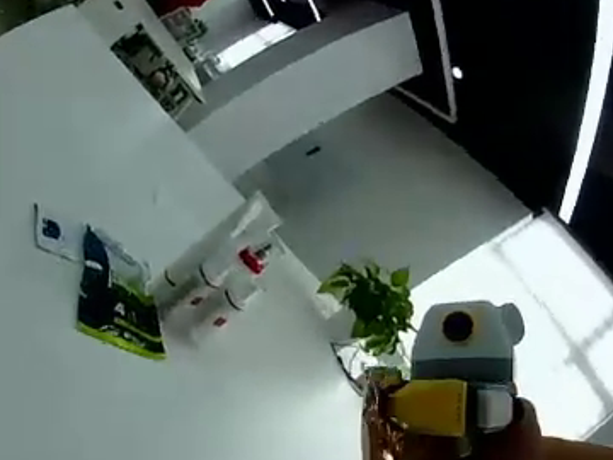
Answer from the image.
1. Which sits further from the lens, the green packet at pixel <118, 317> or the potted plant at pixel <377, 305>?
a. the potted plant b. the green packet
a.
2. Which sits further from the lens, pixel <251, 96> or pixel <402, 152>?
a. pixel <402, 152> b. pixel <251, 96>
a.
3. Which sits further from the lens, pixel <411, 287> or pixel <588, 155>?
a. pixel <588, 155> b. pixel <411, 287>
b.
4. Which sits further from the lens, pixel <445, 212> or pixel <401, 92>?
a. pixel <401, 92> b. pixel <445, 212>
a.
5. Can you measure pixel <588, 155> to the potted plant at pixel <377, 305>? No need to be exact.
6 feet.
